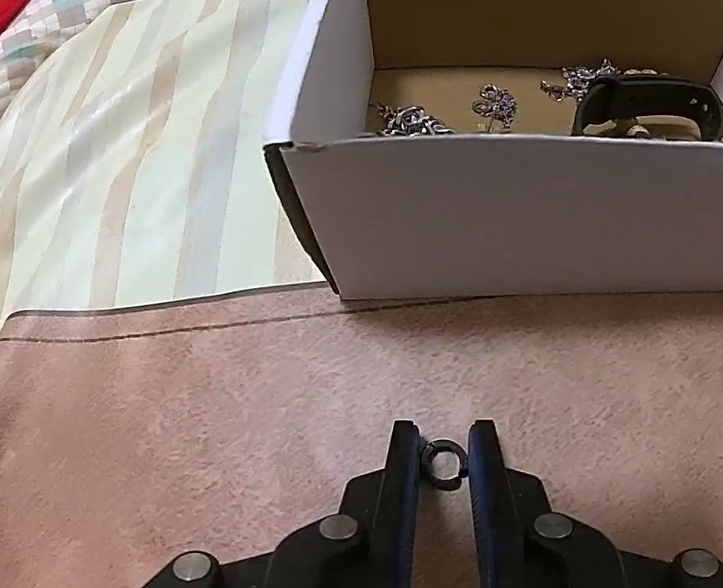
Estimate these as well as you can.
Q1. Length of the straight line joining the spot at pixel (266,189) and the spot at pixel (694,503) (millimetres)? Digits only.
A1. 181

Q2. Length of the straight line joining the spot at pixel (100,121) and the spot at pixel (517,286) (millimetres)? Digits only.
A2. 220

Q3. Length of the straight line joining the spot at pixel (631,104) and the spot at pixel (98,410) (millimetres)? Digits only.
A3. 225

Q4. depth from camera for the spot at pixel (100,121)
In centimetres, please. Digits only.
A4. 21.3

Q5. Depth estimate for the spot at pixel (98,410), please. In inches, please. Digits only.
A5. 5.8

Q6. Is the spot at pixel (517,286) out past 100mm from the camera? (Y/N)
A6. Y.

